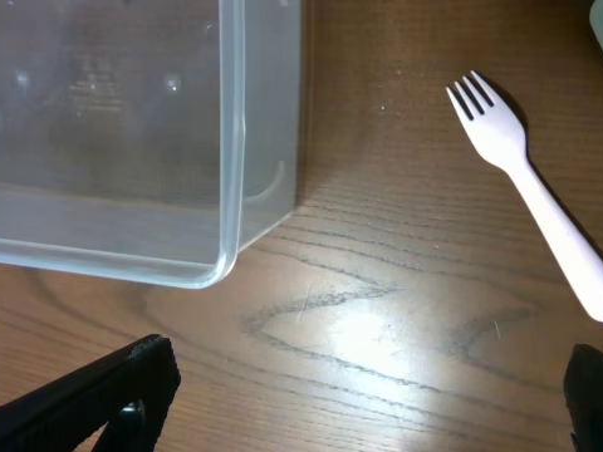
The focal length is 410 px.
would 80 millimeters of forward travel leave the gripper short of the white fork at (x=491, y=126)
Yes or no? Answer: Yes.
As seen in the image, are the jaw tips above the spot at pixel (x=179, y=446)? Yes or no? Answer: Yes.
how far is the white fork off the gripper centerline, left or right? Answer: Right 66 millimeters.
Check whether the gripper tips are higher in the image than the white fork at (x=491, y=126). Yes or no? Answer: No.
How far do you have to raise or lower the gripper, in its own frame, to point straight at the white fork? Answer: Up 29 millimeters.
